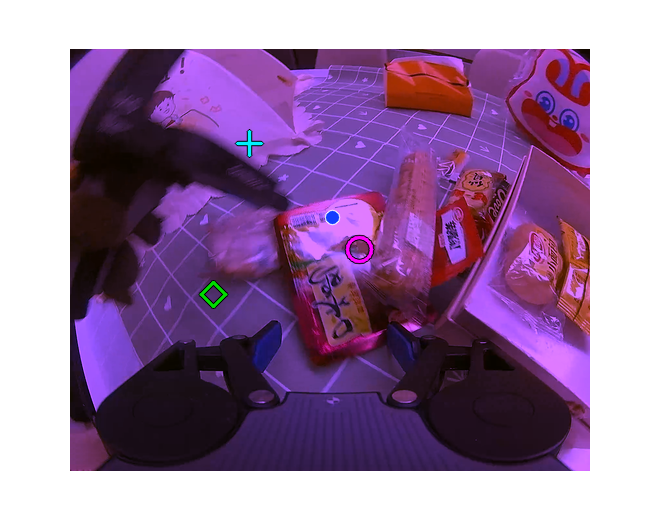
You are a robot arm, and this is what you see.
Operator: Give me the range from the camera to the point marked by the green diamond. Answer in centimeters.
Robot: 20.4 cm
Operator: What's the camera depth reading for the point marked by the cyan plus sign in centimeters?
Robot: 28.4 cm
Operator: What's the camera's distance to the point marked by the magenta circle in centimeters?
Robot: 17.3 cm
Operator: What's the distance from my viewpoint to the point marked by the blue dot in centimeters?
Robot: 19.1 cm
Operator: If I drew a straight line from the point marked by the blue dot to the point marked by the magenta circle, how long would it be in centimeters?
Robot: 3.8 cm
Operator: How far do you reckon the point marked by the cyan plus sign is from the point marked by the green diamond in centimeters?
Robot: 20.8 cm
